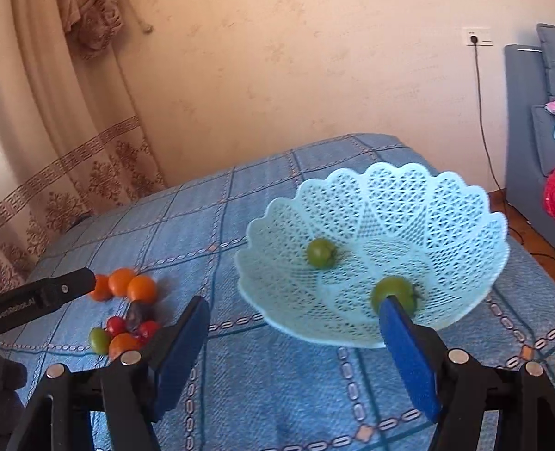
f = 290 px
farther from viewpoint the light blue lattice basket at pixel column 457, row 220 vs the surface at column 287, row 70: surface at column 287, row 70
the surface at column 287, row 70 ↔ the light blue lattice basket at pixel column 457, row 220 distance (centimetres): 98
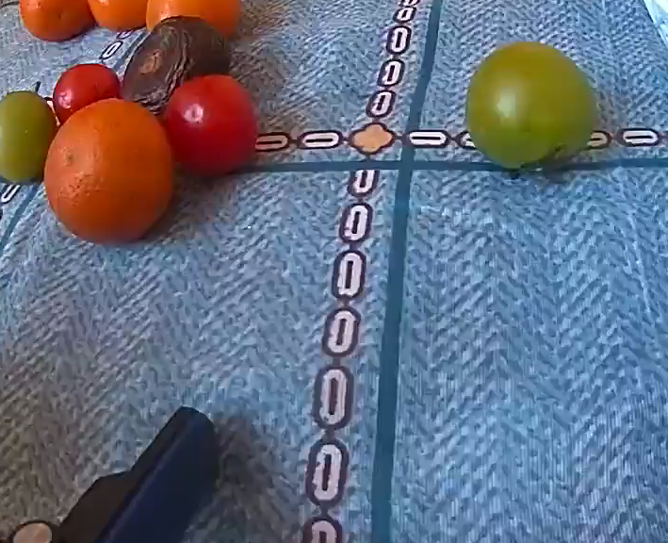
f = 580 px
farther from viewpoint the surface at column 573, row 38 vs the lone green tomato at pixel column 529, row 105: surface at column 573, row 38
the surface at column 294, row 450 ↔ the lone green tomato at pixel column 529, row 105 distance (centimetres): 10
